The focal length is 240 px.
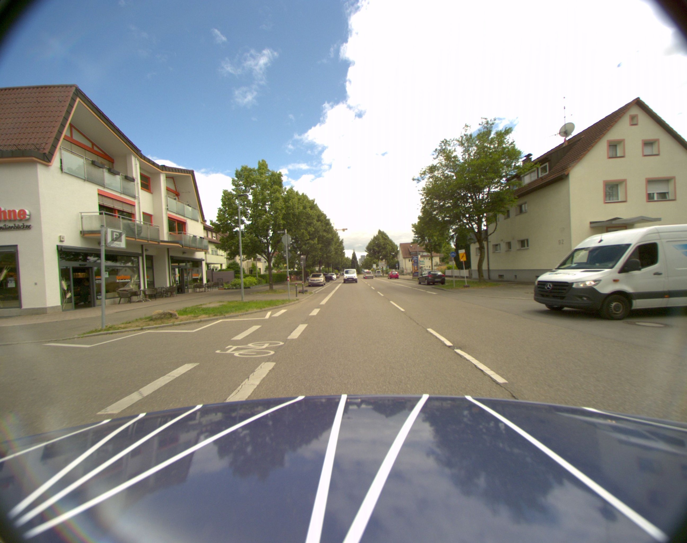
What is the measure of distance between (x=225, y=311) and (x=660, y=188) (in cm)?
2605

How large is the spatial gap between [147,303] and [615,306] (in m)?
20.6

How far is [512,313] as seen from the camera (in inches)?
339

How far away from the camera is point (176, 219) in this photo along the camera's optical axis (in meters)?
19.6

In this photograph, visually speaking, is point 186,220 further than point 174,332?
Yes

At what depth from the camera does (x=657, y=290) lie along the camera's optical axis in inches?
256

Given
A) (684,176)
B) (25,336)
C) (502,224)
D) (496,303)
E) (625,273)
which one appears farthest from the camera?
(502,224)

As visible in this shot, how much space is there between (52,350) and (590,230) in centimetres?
2475

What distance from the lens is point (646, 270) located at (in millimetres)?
6702

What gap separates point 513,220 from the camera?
2034 cm

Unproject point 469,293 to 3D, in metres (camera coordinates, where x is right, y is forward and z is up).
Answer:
(7.96, 15.37, -1.20)

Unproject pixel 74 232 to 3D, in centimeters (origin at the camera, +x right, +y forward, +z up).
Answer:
(-1325, 1181, 203)

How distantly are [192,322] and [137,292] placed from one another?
32.4 feet

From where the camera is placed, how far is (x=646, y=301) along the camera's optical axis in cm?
652

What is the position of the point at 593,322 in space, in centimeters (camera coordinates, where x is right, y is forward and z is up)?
(725, 703, -139)

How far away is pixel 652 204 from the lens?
14827 mm

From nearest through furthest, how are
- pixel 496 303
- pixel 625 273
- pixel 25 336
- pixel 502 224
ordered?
pixel 625 273 → pixel 25 336 → pixel 496 303 → pixel 502 224

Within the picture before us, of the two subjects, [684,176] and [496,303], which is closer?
[496,303]

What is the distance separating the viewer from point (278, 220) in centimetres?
1735

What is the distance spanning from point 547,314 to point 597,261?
258cm

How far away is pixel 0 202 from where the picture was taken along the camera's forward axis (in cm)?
1040

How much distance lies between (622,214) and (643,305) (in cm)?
1314

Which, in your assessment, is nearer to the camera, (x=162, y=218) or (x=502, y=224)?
(x=162, y=218)
